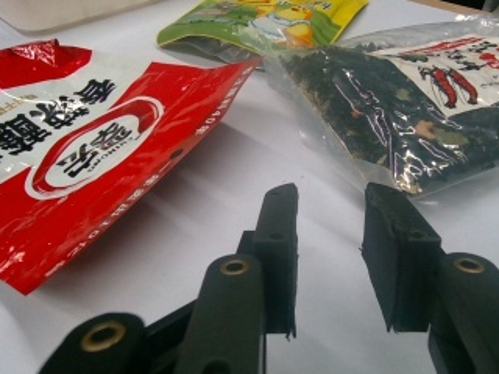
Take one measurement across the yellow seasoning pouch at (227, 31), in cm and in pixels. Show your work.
Actual size ≈ 16.2 cm
Endpoints: (161, 31), (340, 31)
Size in the image = 340 - 161 = 179 px
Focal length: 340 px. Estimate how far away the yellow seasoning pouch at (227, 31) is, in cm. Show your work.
Distance from the camera = focal length × actual size / size in the image = 340 × 16.2 / 179 = 30.8 cm
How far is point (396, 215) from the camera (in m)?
0.083
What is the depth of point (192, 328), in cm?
5.5
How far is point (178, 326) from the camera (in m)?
0.066
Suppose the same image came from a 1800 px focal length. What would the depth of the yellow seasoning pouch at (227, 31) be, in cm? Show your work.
Distance from the camera = focal length × actual size / size in the image = 1800 × 16.2 / 179 = 162.9 cm
